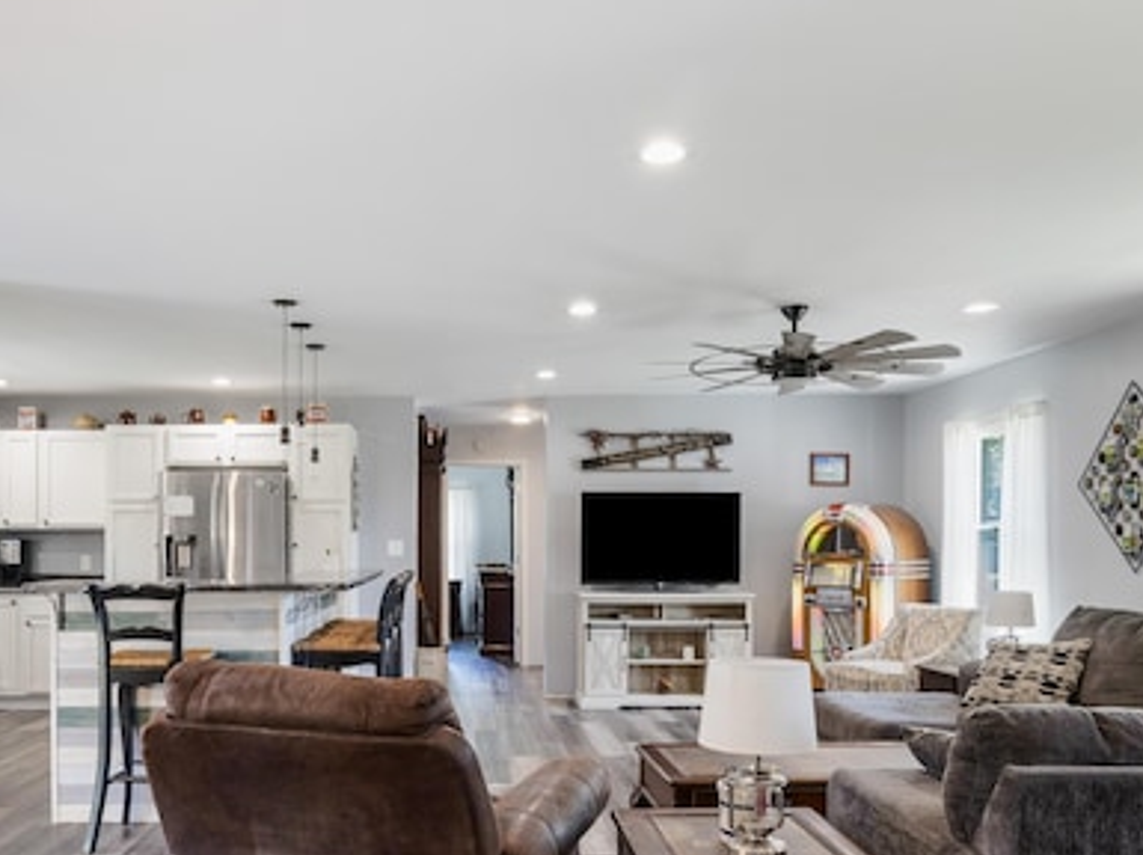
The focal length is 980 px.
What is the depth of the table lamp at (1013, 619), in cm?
544.1
